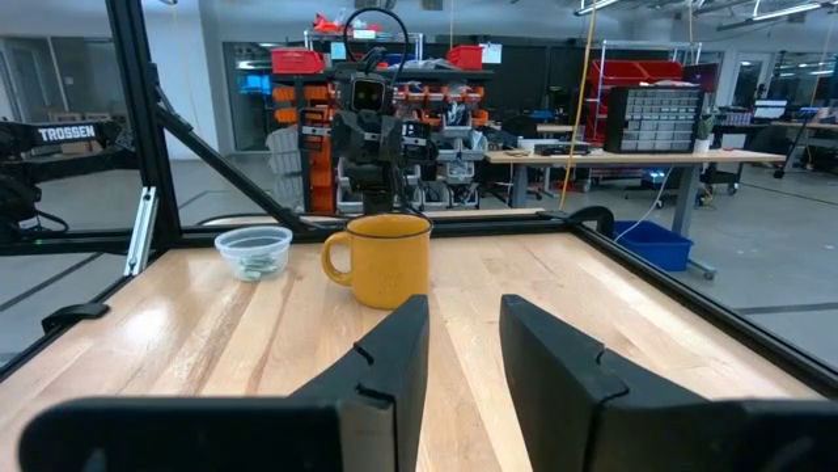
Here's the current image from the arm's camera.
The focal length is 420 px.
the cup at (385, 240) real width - 13.8 centimeters
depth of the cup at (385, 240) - 47.7 centimeters
